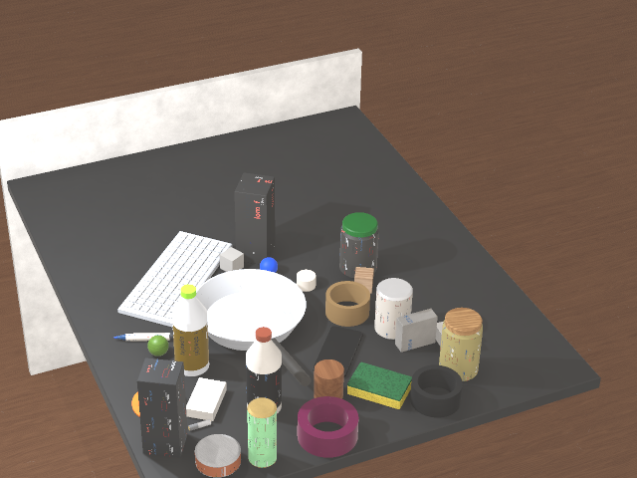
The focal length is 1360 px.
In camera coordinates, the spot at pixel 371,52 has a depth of 5.11 metres.
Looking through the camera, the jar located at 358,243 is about 2.92 metres away.
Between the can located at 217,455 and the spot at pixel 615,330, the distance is 1.68 metres.
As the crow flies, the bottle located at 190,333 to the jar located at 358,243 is 0.46 metres.
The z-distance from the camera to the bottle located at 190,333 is 2.65 metres.
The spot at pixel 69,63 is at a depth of 5.00 metres.
